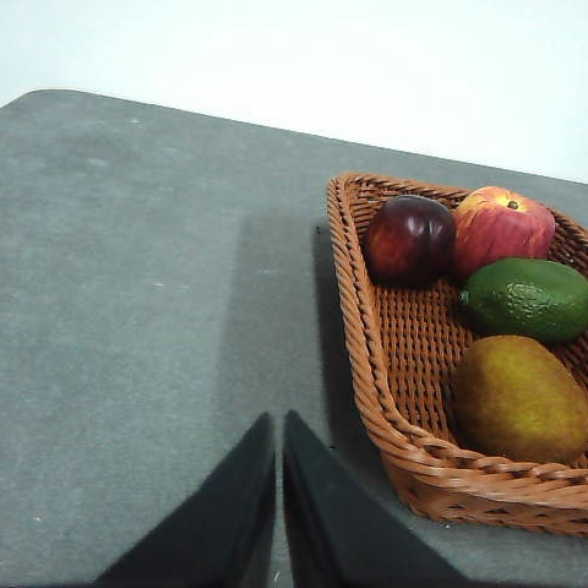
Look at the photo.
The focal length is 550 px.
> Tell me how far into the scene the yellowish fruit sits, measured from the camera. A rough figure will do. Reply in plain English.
The depth is 26 centimetres.
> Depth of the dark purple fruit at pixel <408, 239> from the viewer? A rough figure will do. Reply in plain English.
Roughly 37 centimetres from the viewpoint.
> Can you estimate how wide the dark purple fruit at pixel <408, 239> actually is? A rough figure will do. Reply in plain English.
About 6 centimetres across.
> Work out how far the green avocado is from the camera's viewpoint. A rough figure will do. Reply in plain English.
I'd say 34 centimetres.
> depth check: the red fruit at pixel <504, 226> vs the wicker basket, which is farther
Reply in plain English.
The red fruit is more distant.
